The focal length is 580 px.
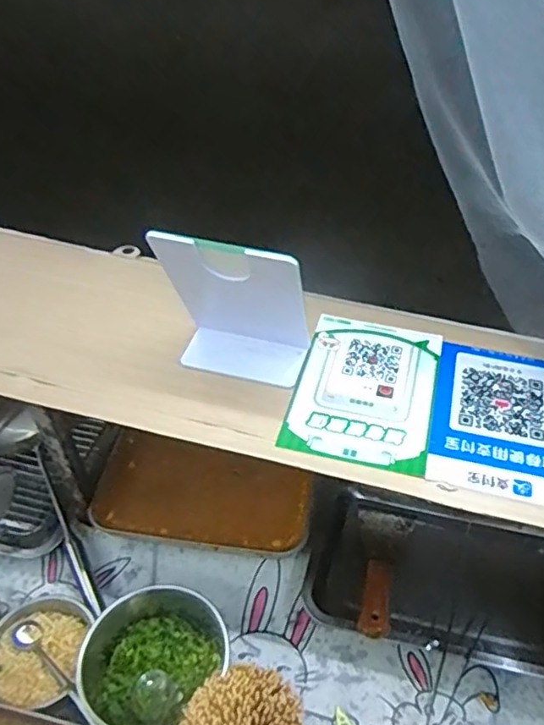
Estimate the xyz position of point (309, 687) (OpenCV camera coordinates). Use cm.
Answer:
(3.8, 33.8, 58.3)

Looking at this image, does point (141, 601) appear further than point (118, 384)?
Yes

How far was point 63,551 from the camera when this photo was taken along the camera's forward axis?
0.693m

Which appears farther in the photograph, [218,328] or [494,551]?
[494,551]

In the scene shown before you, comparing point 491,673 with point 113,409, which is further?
point 491,673

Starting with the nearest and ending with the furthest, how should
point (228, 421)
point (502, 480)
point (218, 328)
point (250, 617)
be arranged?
point (502, 480) < point (228, 421) < point (218, 328) < point (250, 617)

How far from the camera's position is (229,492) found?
28.45 inches

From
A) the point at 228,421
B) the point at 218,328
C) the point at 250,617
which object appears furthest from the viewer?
the point at 250,617

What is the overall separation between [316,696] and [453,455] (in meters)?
0.303

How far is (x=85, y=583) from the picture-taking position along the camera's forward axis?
65.6cm

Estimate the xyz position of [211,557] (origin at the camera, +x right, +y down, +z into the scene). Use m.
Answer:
(-0.072, 0.234, 0.691)

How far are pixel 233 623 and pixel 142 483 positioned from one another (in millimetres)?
214

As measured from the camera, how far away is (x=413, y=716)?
21.98 inches

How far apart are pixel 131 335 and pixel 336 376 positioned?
0.207m

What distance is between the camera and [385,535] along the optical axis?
702mm

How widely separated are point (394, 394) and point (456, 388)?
59 millimetres

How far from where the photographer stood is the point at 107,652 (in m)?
0.591

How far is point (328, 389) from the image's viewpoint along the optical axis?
53.0cm

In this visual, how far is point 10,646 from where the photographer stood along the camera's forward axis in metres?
0.585

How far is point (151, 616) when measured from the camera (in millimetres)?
616

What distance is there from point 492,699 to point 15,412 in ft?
2.128

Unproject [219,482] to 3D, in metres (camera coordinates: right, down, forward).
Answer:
(-0.065, 0.153, 0.734)

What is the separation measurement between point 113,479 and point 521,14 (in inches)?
25.03
